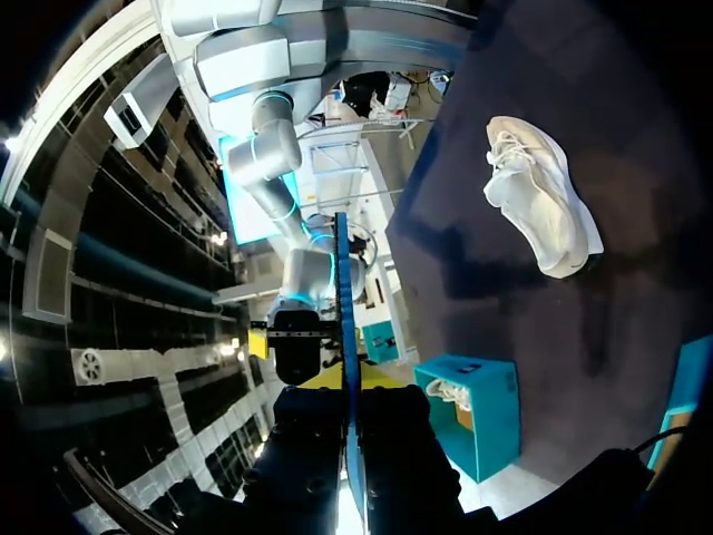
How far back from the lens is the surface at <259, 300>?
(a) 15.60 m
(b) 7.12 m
(b) 7.12 m
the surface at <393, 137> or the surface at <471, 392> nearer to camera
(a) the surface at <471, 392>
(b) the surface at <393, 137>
(a) the surface at <471, 392>
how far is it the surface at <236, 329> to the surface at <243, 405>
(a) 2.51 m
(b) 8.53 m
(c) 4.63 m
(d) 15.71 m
(a) 2.51 m
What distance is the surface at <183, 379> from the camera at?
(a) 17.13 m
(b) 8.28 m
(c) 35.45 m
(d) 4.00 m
(d) 4.00 m
